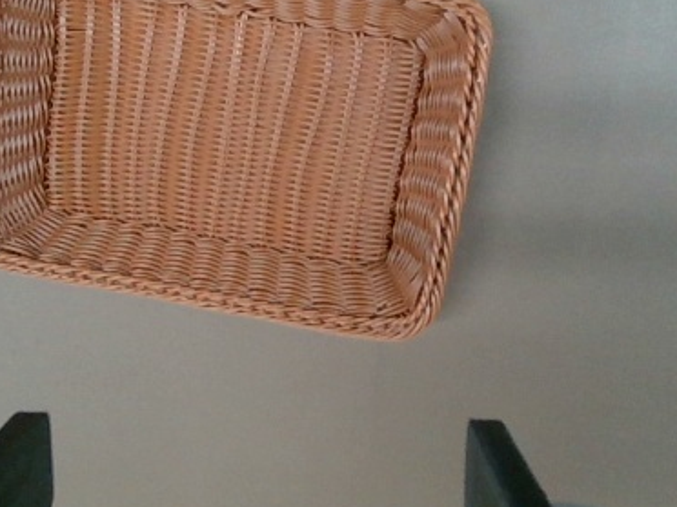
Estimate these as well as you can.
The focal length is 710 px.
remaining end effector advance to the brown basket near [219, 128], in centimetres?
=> 38.0 centimetres
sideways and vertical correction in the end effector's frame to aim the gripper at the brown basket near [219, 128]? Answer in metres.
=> 0.055 metres to the left and 0.077 metres up
